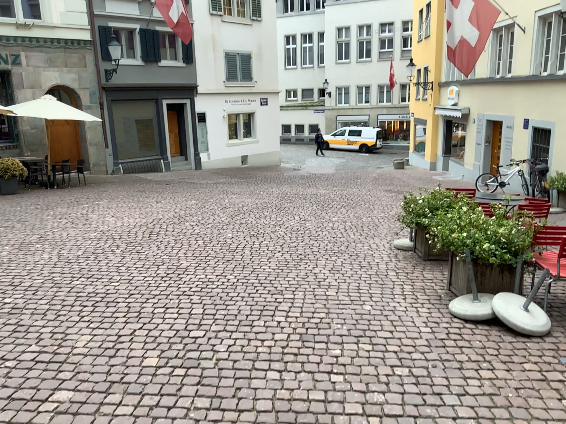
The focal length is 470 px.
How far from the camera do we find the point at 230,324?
3867 millimetres

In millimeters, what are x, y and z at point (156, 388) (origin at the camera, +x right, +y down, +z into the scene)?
(-727, 1060, 2820)

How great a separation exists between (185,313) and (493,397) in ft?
8.05

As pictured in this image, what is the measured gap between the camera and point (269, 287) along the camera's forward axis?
15.9 ft

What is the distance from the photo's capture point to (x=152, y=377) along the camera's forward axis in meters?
2.95

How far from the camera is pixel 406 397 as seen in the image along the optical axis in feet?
9.13

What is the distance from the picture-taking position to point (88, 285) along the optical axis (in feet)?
16.0

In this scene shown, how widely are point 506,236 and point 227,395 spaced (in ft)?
9.34

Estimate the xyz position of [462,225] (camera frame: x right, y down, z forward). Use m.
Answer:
(1.74, 0.12, 4.46)

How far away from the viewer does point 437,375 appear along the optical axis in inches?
120

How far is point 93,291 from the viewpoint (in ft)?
15.2

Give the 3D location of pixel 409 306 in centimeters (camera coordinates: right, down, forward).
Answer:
(121, 87, 434)

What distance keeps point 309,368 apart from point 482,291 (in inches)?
80.5

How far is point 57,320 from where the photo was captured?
3.88 m

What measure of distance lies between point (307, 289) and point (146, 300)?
5.23 ft

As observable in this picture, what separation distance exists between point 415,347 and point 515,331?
0.92 meters

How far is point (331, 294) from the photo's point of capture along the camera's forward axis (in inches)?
185

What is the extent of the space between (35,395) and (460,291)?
11.4 feet
